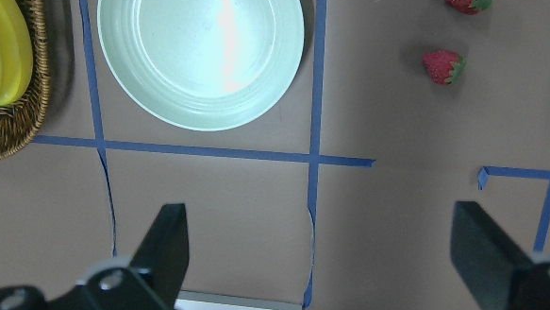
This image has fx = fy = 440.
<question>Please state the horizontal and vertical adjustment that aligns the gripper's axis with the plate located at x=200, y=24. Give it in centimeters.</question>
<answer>The in-plane displacement from the gripper axis to the plate located at x=200, y=24 amounts to 10.0 centimeters to the left and 6.0 centimeters up.</answer>
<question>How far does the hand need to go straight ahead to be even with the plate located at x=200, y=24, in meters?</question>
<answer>Approximately 0.279 meters.</answer>
